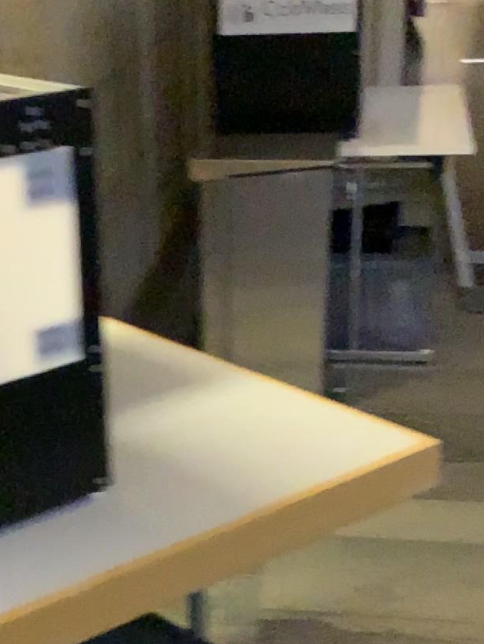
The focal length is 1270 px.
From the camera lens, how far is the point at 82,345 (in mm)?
1561

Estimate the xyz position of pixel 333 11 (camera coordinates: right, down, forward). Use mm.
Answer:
(271, -944, 4045)

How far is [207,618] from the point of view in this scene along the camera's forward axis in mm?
2602

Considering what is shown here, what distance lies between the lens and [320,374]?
4.01 meters

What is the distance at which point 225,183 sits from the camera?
3.69 metres

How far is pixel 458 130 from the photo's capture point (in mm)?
5132

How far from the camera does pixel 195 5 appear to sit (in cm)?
509

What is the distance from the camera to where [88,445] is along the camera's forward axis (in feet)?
5.26

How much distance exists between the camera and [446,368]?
13.7ft

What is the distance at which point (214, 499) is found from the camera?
64.3 inches

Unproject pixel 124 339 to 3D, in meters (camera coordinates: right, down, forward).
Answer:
(-0.20, 0.03, 2.16)
